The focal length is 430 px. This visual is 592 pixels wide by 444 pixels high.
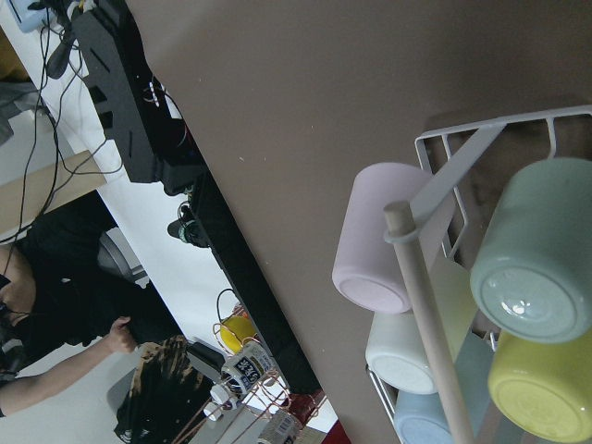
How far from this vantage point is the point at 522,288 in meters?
0.206

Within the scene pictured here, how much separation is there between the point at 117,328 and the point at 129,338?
5.0cm

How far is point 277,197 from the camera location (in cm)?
54.5

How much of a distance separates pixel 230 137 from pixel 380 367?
34.9 centimetres

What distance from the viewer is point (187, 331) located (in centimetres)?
127.4

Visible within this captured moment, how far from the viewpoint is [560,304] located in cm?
19.7

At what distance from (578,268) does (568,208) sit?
0.119ft

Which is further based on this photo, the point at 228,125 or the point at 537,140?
the point at 228,125

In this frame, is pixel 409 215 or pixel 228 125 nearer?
pixel 409 215

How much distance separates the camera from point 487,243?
22.5cm

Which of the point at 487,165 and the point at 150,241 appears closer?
the point at 487,165

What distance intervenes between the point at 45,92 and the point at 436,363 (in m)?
1.155

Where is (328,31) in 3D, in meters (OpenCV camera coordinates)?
(0.029, -0.174, 0.388)

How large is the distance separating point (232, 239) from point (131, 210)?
571 mm

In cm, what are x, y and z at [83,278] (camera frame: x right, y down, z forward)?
(-74.1, 18.9, 149.8)

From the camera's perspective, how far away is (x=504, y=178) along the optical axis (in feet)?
1.154

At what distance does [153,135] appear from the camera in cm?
60.9

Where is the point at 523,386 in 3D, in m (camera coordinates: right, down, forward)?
(0.125, 0.089, 0.237)

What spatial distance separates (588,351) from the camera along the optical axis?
0.231m

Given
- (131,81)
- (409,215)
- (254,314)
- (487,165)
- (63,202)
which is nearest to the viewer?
(409,215)

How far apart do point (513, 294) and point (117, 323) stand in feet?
4.597

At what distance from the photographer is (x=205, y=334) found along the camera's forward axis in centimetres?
119.6

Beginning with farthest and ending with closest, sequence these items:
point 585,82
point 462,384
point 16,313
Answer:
point 16,313, point 462,384, point 585,82
